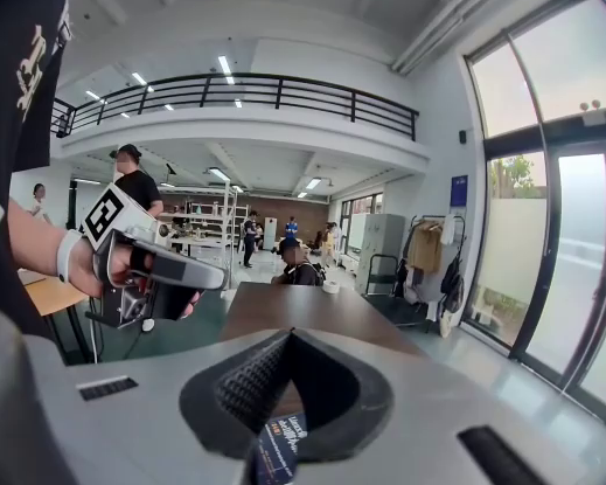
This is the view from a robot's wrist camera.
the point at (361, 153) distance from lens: 2.61 metres
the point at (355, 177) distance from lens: 4.69 metres
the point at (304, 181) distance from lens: 4.90 metres
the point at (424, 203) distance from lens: 2.84 metres
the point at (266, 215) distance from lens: 5.56 metres
